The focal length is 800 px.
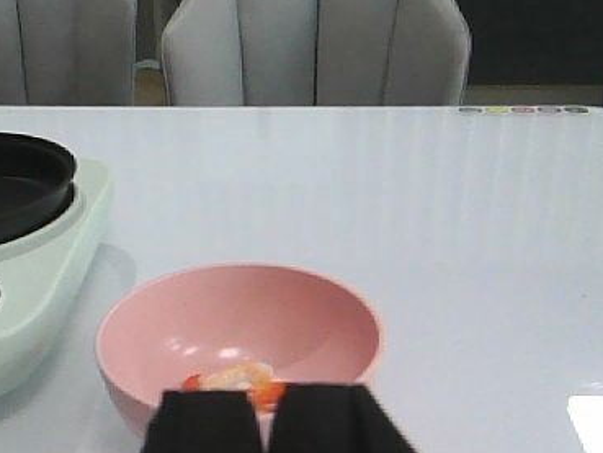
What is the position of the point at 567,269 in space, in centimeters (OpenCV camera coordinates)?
(17.9, 2.9, 56.0)

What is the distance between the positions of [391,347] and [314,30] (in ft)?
3.171

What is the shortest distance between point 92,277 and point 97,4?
1276mm

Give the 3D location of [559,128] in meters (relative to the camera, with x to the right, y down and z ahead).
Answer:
(0.260, -0.099, 0.838)

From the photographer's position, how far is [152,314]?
1.306 feet

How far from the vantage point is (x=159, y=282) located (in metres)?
0.405

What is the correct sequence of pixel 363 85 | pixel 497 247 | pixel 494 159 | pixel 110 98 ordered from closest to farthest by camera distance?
pixel 497 247 < pixel 494 159 < pixel 363 85 < pixel 110 98

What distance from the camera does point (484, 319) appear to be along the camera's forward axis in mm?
496

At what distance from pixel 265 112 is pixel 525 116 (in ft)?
0.907

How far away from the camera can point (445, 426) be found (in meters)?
0.402

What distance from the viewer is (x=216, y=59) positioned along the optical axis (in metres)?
1.295

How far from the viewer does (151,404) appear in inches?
12.32

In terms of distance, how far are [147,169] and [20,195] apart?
211 millimetres

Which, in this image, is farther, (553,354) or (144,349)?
(553,354)

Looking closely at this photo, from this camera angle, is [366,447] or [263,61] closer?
[366,447]

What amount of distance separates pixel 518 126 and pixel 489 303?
0.377 m

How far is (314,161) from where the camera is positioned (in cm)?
75.0

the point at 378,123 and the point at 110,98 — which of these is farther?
the point at 110,98

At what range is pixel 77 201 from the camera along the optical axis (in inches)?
19.43

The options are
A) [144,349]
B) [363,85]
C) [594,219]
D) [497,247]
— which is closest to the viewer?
[144,349]

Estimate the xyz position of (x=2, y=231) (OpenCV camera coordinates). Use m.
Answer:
(-0.166, 0.003, 0.438)

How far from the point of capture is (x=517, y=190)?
688 mm

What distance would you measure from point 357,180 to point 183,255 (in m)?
0.200
